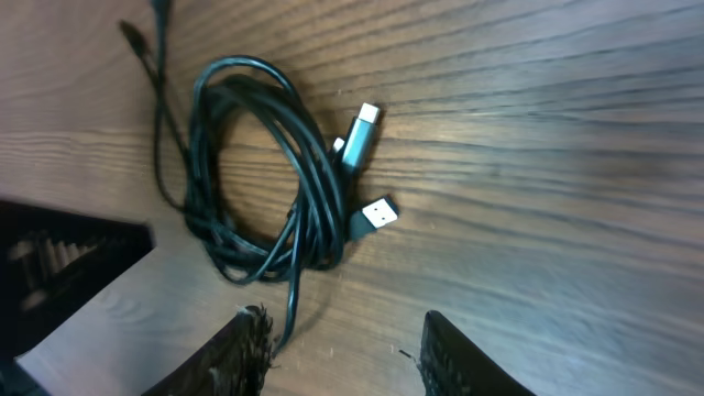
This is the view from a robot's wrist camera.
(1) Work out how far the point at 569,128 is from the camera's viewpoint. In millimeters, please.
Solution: Approximately 123 millimeters.
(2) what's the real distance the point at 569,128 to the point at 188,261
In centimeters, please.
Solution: Approximately 26.1 centimeters.
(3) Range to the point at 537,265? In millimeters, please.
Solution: Close to 137 millimeters.
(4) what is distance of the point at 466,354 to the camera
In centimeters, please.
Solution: It's roughly 6.9 centimeters from the lens.
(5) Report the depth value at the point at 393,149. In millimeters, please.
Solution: 161 millimeters.
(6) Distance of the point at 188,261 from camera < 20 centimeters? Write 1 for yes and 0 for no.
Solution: 0
